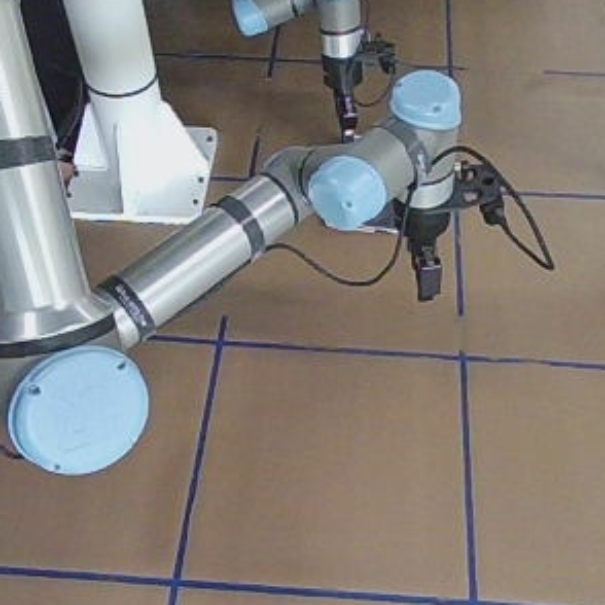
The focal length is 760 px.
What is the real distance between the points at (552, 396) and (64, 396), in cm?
81.2
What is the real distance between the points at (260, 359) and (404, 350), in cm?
23.6
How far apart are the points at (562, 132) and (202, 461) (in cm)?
102.4
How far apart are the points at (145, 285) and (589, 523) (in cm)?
69.5
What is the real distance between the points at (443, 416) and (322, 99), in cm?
81.5
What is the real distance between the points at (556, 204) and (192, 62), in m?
0.868
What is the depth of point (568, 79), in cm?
167.3
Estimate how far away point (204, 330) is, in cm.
127.0
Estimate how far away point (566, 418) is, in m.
1.176
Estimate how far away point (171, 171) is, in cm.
143.8
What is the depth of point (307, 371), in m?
1.225
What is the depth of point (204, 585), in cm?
102.6
